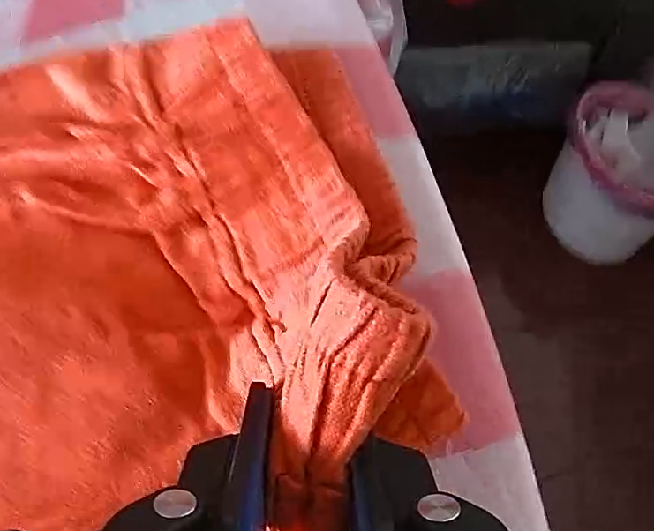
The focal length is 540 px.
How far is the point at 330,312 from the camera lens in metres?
0.111

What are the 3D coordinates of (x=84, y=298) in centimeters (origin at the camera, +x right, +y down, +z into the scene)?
(-7.2, 1.0, 15.1)

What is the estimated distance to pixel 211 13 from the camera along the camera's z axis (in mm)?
226

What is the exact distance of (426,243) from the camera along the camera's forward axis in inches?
6.77

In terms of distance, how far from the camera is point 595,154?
2.196 feet

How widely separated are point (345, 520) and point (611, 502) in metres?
0.746

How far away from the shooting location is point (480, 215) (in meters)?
0.863

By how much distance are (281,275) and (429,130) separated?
733mm

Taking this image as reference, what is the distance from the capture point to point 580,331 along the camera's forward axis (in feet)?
2.538

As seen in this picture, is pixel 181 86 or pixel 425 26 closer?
pixel 181 86

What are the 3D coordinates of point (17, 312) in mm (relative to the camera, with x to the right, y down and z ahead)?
(-96, 14, 149)

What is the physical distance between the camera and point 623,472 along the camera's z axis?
67.4cm

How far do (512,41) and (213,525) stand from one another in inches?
29.22

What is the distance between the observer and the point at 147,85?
0.175m

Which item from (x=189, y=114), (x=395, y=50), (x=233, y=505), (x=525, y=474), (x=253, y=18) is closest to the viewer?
(x=233, y=505)

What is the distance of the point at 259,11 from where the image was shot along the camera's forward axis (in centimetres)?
22.6

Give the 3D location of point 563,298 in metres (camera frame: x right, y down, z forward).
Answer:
(0.370, 0.051, 0.799)

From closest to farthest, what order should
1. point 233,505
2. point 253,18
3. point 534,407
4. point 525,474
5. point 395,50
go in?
point 233,505
point 525,474
point 253,18
point 395,50
point 534,407

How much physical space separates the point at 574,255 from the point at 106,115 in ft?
2.672

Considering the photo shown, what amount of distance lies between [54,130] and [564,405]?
748mm

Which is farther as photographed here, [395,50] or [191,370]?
[395,50]

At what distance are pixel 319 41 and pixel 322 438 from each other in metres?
0.171

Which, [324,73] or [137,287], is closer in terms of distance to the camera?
[137,287]
